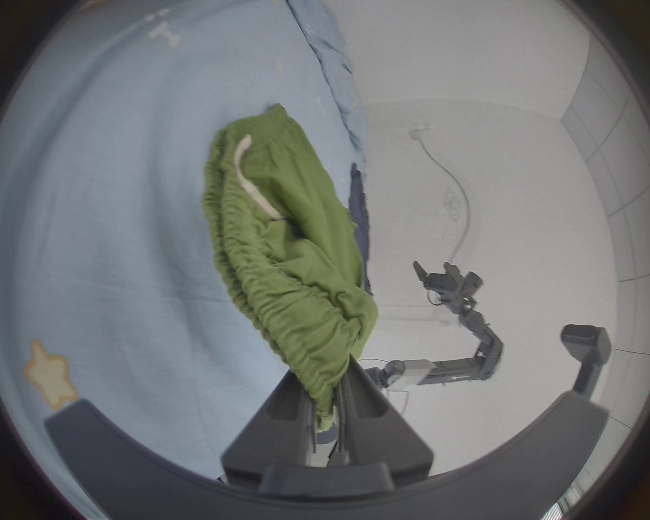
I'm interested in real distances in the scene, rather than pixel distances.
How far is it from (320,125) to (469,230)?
0.99 metres

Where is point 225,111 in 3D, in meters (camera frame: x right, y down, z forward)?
(-0.097, -0.145, 0.125)

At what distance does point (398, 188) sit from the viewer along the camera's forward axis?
3.413 ft

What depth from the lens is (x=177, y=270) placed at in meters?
0.10

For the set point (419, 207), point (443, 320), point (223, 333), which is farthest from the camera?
point (419, 207)

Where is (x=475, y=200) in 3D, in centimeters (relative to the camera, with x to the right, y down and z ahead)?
(93.1, -36.8, 84.6)

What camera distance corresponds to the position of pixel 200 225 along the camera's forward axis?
11.9 centimetres

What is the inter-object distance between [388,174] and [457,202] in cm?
48.8

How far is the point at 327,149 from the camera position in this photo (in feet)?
1.36

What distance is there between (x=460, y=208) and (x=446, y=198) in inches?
4.21

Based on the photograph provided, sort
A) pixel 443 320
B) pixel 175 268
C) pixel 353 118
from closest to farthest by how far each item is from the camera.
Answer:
pixel 175 268 < pixel 353 118 < pixel 443 320

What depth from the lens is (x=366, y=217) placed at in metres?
0.98

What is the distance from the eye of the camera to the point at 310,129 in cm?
31.7

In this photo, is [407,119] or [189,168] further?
[407,119]

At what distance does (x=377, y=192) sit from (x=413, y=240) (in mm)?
393

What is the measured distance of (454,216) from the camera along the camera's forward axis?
88.3 cm

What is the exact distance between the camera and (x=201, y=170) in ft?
0.38

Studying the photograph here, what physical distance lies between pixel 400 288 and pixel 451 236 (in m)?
0.43

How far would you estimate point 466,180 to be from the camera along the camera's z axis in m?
0.88

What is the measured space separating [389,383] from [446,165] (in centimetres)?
128.4

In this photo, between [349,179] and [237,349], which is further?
[349,179]

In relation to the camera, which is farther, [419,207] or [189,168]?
[419,207]

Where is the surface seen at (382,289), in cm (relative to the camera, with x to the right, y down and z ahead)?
(33.1, 16.6, 97.1)
